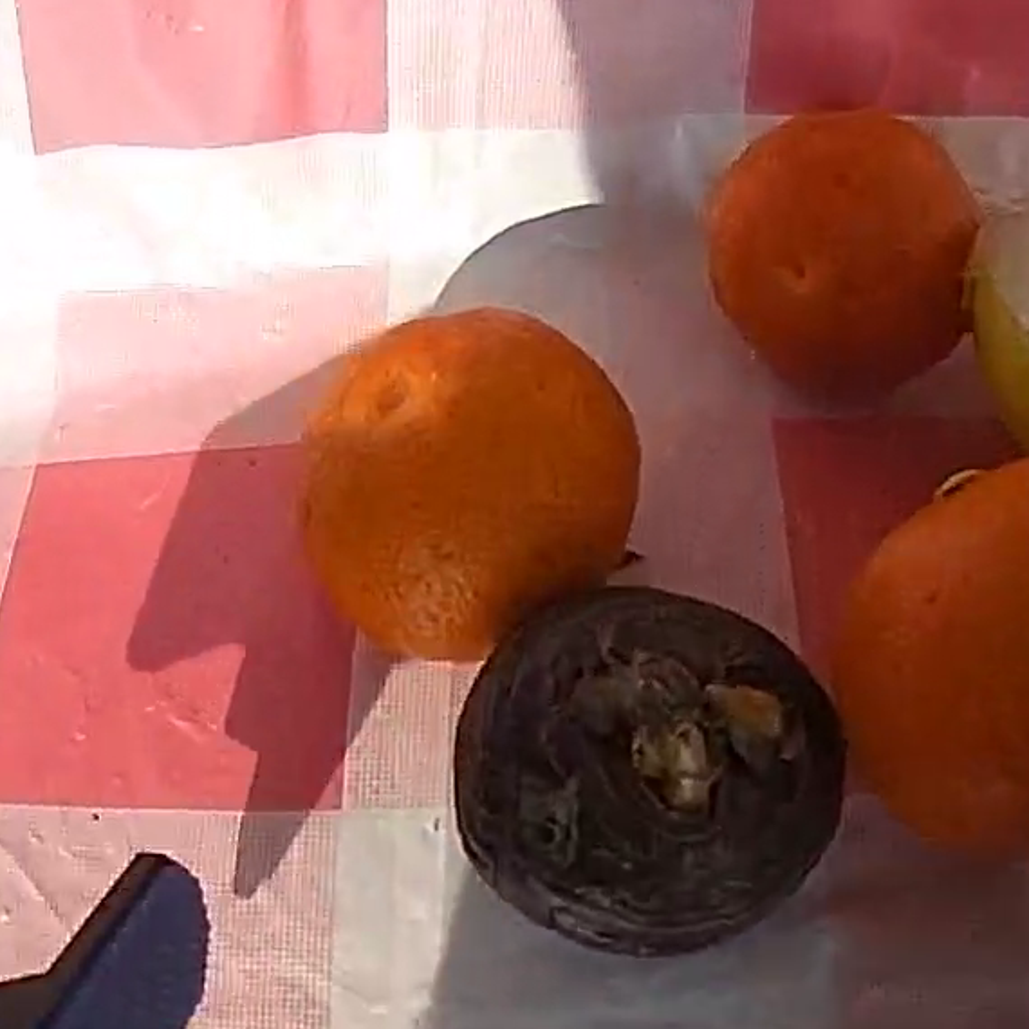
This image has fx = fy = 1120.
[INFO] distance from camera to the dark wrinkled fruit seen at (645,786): 10.6 cm
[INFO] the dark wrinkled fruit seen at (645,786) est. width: 4.0 cm
